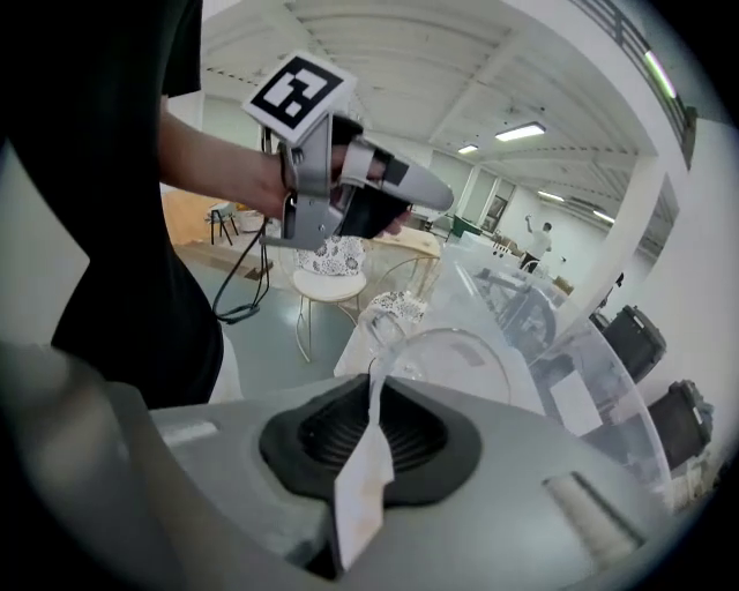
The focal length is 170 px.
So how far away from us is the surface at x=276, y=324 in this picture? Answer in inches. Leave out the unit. 47.0
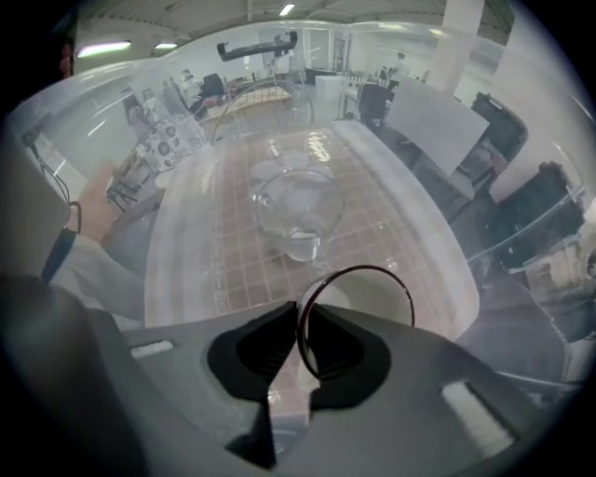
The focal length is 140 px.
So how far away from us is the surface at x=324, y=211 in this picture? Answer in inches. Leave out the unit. 9.4
